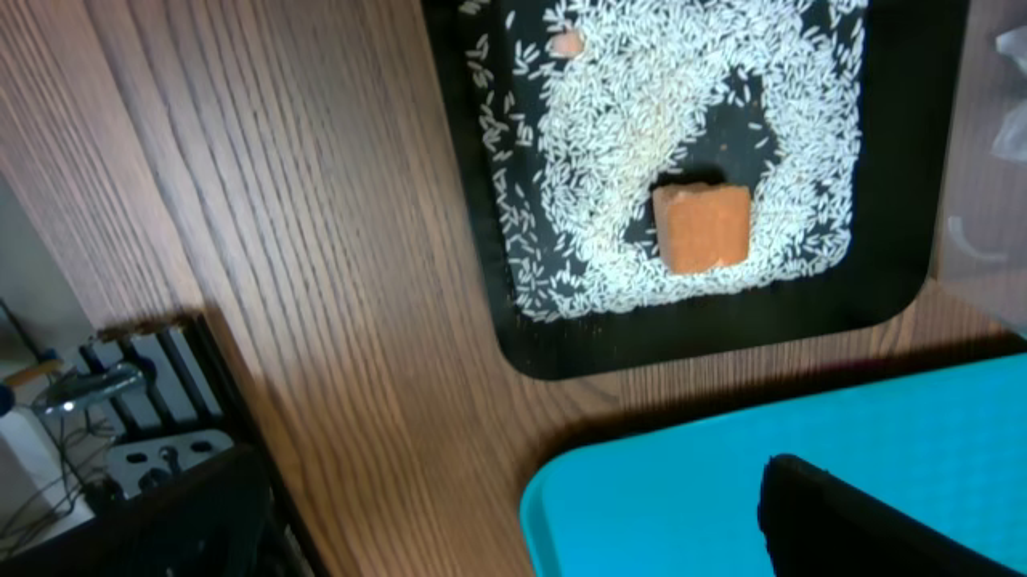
Prompt: In the robot's view, is the small orange food cube near (700,210) narrower than 0.7 in?
Response: no

Prompt: On screen, relative to the black tray near (846,298), is the small orange food cube near (700,210) up or down?
Response: up

